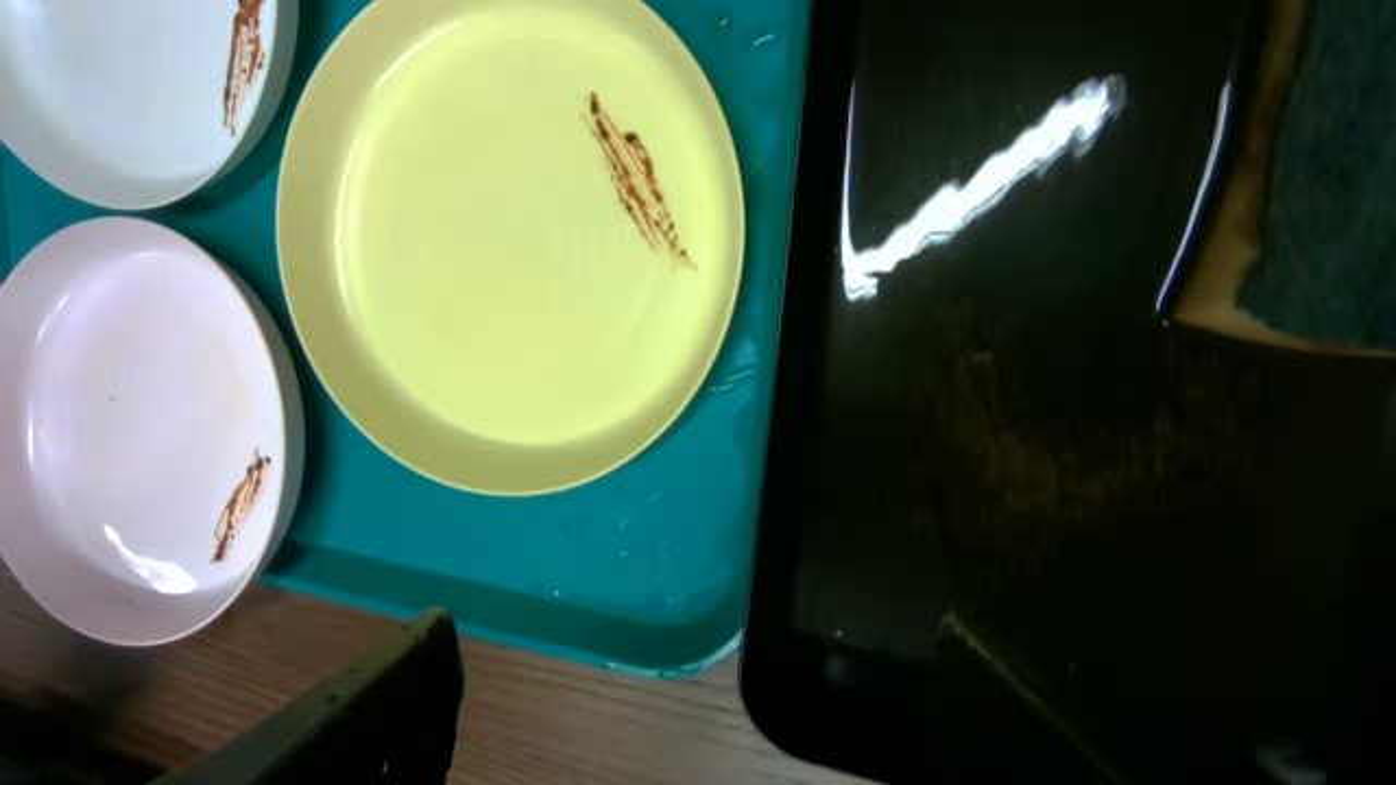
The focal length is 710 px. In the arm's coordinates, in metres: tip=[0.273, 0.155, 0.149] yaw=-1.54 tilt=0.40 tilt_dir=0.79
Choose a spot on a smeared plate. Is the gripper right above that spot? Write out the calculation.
Smeared plate: pixel (142, 79)
Going straight down, the gripper lands at: (818, 431)
Error right in the picture ≈ -0.303 m
Error up in the picture ≈ 0.137 m
Picture right, in the arm's axes = (cos(yaw), sin(yaw)) = (cos(-1.54), sin(-1.54)) = (0.031, -1.000)
Picture up, in the arm's axes = (-sin(yaw), cos(yaw)) = (1.000, 0.031)
Move = error right × picture right + error up × picture up = -0.303 × (0.031, -1.000) + 0.137 × (1.000, 0.031) = (0.128, 0.307) m
Goal = tip + move = (0.273, 0.155) + (0.128, 0.307) = (0.401, 0.462) m
Distance to move = √(0.128² + 0.307²) = 0.333 m
Lined up (within 0.02 m)? 0.333 ≥ 0.02, so no
